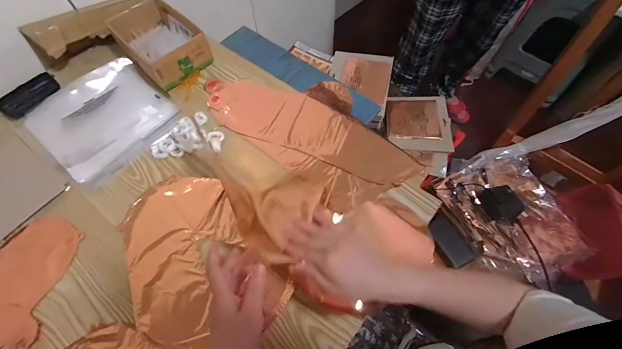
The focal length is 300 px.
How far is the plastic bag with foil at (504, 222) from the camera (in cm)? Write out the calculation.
Opposite edges: (458, 159), (553, 288)
True size ≈ 41.8 cm
Size in the image = √((553 - 458)² + (288 - 159)²) = 160 px
Distance from the camera = focal length × true size / size in the image = 300 × 41.8 / 160 = 78.4 cm
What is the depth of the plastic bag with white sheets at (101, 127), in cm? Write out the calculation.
Opposite edges: (55, 158), (143, 78)
True size ≈ 22.5 cm
Size in the image = √((143 - 55)² + (158 - 78)²) = 119 px
Distance from the camera = focal length × true size / size in the image = 300 × 22.5 / 119 = 56.7 cm
